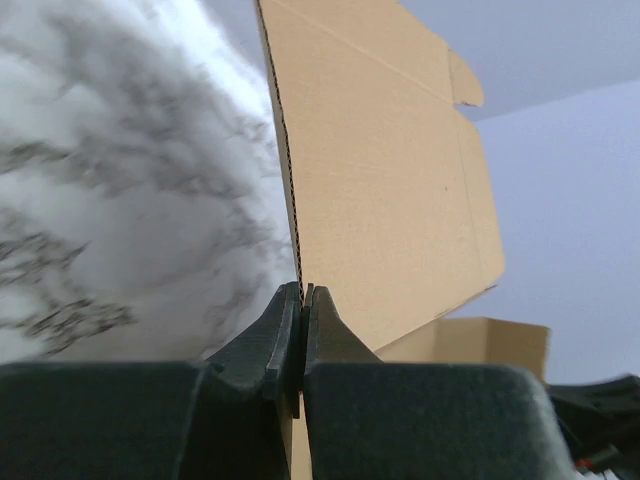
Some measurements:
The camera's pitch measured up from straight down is 73 degrees.
